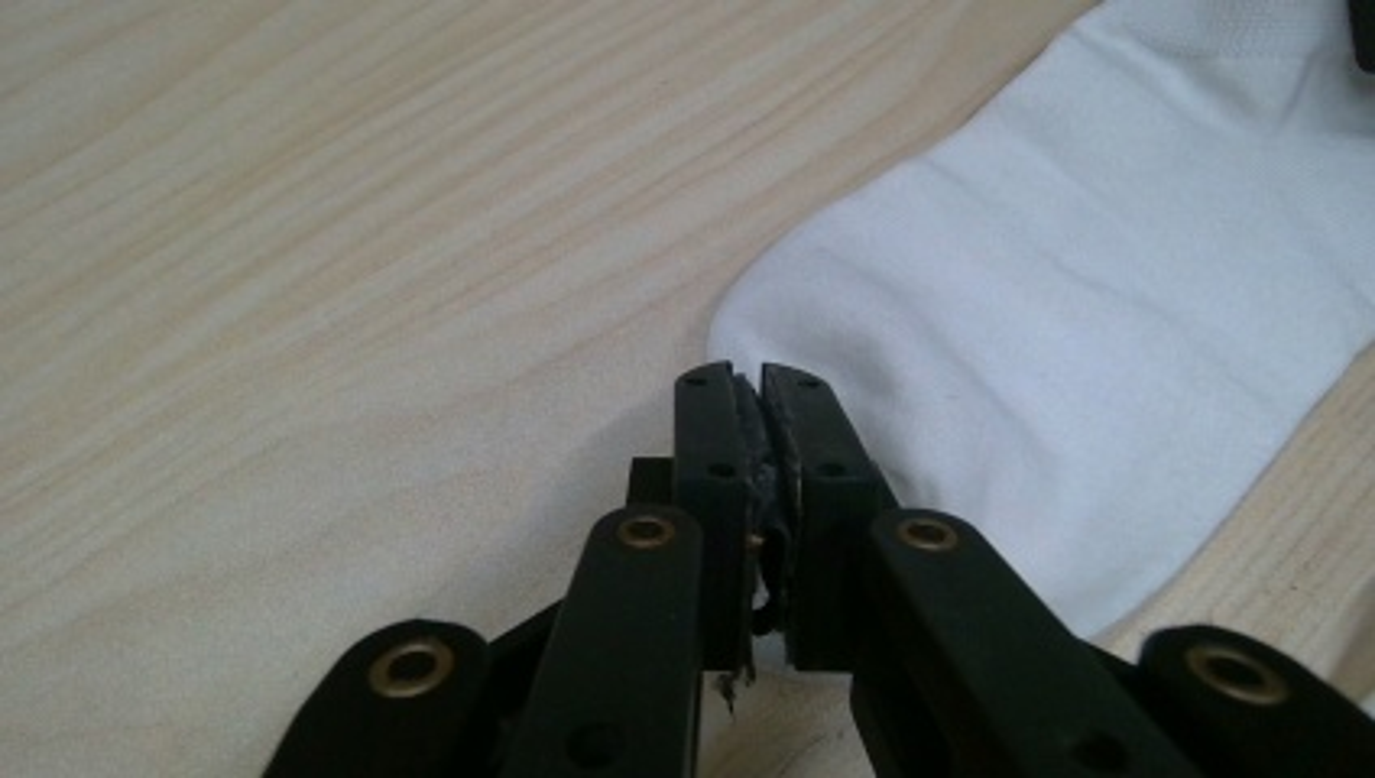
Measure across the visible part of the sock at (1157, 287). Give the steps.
Real size ~ 8.1 cm
Endpoints: (964, 128), (1306, 411)
Size in the image = sqrt((1306 - 964)**2 + (411 - 128)**2) = 444 px
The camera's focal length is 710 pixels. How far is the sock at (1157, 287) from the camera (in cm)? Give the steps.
Distance = focal length * real size / size in the image = 710 * 8.1 / 444 = 13.0 cm
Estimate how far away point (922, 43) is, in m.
0.16
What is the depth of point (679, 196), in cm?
13.8
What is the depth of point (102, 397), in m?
0.12
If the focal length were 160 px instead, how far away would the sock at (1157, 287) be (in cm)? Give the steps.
Distance = focal length * real size / size in the image = 160 * 8.1 / 444 = 2.9 cm
